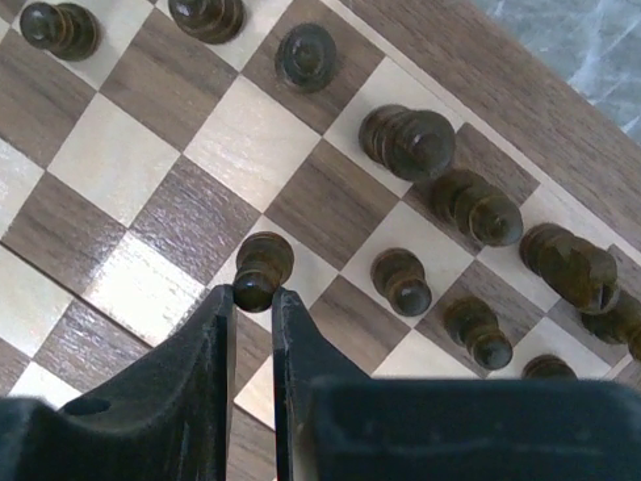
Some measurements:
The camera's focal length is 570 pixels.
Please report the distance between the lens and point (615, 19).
Close to 18.9 centimetres.
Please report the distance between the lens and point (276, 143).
Close to 17.0 centimetres.
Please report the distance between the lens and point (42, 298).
Close to 18.0 centimetres.
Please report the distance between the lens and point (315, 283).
Close to 18.2 centimetres.
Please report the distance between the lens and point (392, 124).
Close to 13.4 centimetres.
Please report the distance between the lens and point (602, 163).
Close to 17.7 centimetres.
